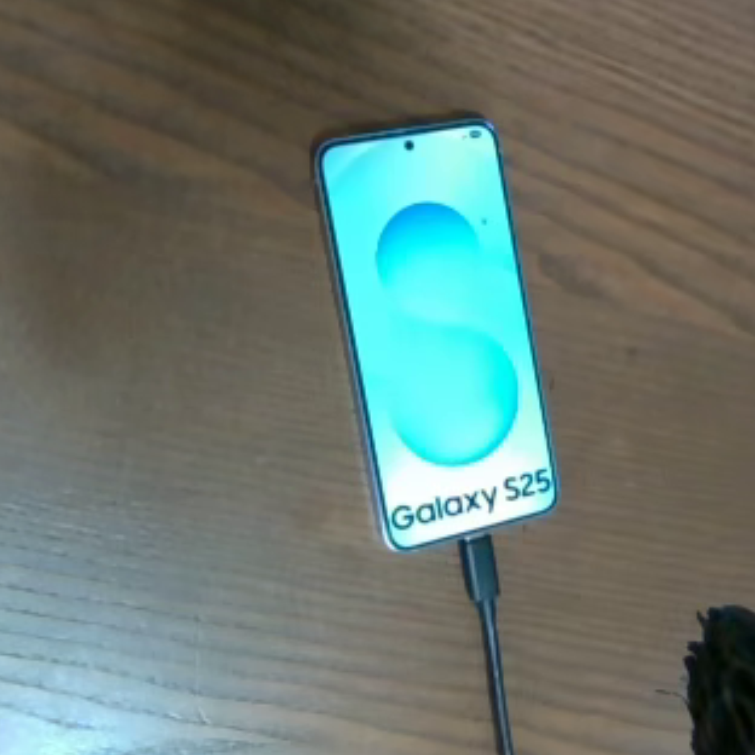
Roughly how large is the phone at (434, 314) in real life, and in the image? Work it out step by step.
True span: about 14.5 cm
Edges: (401, 130), (474, 532)
Apparent span = sqrt((474 - 401)^2 + (532 - 130)^2) = 409 px
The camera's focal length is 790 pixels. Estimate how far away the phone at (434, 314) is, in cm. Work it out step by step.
Depth = focal length * true span / apparent span = 790 * 14.5 / 409 = 28.0 cm
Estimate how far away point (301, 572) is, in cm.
27.5
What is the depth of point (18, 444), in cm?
25.1
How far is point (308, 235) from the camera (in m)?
0.273
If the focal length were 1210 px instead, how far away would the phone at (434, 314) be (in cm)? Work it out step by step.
Depth = focal length * true span / apparent span = 1210 * 14.5 / 409 = 42.9 cm
